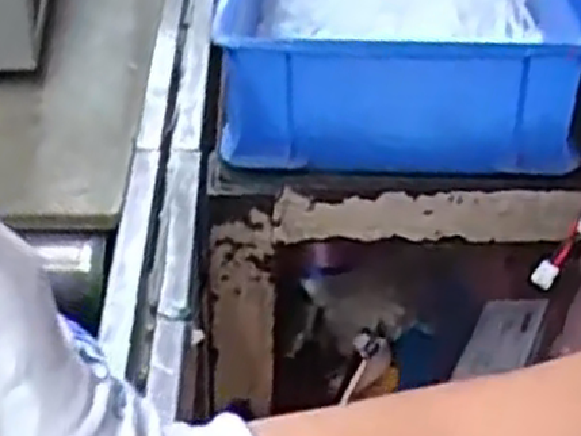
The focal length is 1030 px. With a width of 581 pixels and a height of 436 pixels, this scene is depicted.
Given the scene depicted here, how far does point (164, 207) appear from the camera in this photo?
584 mm

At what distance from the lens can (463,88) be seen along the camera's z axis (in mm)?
534

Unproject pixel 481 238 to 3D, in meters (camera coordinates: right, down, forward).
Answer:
(0.112, 0.012, 0.599)

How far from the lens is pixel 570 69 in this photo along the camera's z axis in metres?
0.530

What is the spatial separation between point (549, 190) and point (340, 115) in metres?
0.130

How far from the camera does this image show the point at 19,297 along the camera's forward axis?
0.258 meters

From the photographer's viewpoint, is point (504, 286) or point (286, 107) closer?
point (286, 107)

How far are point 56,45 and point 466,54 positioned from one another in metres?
0.321

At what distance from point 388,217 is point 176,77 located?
219mm

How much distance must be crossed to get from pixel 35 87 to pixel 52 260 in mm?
161

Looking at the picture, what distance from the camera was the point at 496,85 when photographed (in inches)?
21.01

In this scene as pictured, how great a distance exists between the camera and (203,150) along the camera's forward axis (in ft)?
1.945

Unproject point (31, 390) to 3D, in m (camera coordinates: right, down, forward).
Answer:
(-0.067, 0.044, 0.272)

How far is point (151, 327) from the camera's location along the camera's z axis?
517 millimetres

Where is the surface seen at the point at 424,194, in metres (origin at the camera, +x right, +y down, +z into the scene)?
(0.076, -0.013, 0.578)

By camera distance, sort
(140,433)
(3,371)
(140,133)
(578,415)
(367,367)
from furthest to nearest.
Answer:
(367,367), (140,133), (578,415), (140,433), (3,371)

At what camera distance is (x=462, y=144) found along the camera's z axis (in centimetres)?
56.7

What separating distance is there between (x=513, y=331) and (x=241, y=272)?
0.391 m

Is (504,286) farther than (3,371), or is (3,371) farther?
(504,286)

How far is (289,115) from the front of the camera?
553 mm

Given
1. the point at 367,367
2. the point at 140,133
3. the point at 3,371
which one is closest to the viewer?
the point at 3,371

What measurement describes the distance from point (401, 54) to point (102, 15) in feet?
1.027
